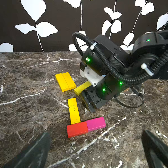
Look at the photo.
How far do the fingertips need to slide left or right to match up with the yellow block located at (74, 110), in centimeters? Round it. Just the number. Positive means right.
-7

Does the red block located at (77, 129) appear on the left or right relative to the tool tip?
left

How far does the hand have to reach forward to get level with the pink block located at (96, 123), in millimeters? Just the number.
148

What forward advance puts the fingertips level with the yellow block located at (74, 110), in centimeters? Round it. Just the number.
18

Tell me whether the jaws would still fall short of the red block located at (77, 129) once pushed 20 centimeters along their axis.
No.

